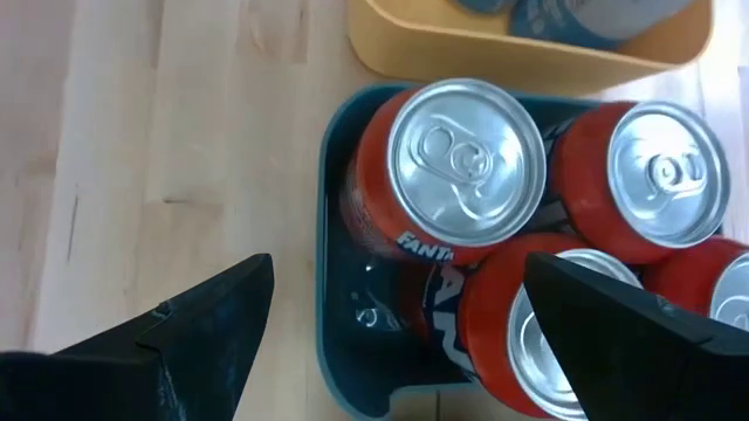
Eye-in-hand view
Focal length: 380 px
If I tell someone to run a cable straight from the camera to one object, which needs less cable, the pale blue-white can at (593, 23) or the silver can at (540, 374)? Answer: the silver can
If you cropped rows off the top of the photo one at a time, which of the soda can at (442, 188) or the silver can at (540, 374) would disappear first? Answer: the soda can
If the pale blue-white can at (593, 23) and the soda can at (442, 188) swapped places, would the pale blue-white can at (593, 23) end up farther from the camera than it is now? Answer: no
Pushing the pale blue-white can at (593, 23) away from the soda can at (442, 188): left or right, camera view? Answer: right
If the soda can at (442, 188) were moved halfway toward the pale blue-white can at (593, 23), would it then be left of the pale blue-white can at (593, 23) in the camera's view? Answer: yes
In a horizontally flipped, selfie-style version of this photo, is the silver can at (540, 374) on the right or left? Answer: left
